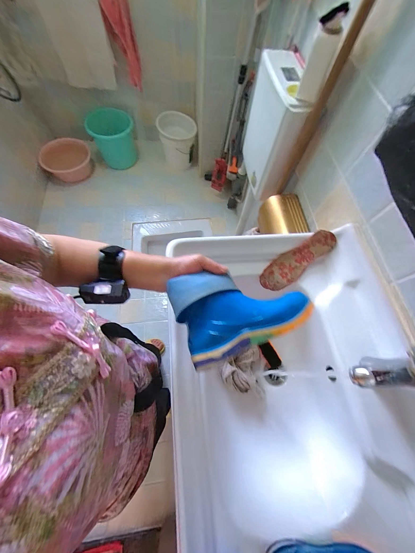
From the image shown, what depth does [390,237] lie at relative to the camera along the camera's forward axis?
1.437 ft

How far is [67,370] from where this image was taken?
7.29 inches

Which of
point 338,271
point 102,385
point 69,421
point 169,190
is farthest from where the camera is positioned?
point 169,190

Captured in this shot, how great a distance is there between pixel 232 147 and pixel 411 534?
180.1cm

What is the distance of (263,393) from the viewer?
1.713ft

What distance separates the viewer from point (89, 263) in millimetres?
328

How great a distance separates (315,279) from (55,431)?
55.8cm

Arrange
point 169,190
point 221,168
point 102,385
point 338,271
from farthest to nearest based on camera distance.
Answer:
point 169,190 → point 221,168 → point 338,271 → point 102,385

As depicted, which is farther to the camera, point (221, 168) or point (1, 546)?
point (221, 168)

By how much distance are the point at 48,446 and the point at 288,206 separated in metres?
0.82

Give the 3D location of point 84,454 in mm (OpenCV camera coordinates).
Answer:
(-106, 154, 177)

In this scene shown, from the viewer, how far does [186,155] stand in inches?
63.25

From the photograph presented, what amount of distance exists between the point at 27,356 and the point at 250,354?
46.6 centimetres

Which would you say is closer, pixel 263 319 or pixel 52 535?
pixel 52 535

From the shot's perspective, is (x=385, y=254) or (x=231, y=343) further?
(x=385, y=254)

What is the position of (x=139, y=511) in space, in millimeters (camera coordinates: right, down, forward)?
(-295, 1019, 892)

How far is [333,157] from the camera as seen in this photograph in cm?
60.6

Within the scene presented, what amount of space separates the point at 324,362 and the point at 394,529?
30.6cm

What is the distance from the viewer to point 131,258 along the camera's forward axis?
0.34 m

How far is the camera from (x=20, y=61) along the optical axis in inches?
44.99

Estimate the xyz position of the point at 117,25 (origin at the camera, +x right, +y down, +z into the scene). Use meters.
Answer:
(-0.464, -1.289, 1.056)

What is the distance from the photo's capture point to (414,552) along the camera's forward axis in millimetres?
375

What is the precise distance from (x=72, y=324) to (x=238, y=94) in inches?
55.22
